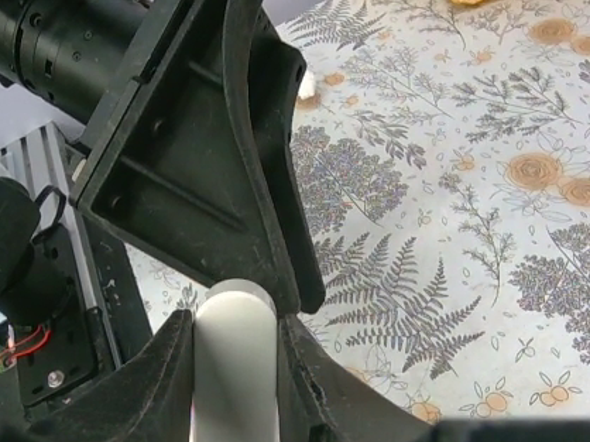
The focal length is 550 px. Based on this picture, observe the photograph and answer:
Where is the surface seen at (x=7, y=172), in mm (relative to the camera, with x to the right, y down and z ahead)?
(-359, -61, 662)

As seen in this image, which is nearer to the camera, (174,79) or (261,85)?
(174,79)

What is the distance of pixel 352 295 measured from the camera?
1.404 feet

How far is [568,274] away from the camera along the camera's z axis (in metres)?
0.397

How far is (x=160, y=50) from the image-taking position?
191 mm

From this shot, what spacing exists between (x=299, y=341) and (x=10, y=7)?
19.1 centimetres

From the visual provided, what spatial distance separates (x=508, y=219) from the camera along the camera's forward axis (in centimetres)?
43.9

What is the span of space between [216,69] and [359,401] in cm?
13.3

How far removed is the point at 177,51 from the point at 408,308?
28.7 cm

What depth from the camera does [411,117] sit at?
1.762 ft

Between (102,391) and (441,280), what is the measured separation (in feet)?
1.184

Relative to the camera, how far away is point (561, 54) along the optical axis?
54.0cm

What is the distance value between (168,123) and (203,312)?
8.1cm

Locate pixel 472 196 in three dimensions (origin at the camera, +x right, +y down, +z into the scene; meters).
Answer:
(0.141, -0.018, 0.461)

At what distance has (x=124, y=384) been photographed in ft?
0.292

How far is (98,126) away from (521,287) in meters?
0.316

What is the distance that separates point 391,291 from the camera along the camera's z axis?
42.3cm

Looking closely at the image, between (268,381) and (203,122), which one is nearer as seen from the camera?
(268,381)

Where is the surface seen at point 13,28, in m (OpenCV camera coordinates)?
(-0.115, -0.079, 0.220)

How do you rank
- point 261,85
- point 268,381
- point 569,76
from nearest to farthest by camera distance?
point 268,381
point 261,85
point 569,76

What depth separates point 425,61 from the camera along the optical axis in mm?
585

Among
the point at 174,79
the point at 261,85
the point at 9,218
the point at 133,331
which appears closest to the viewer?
the point at 174,79
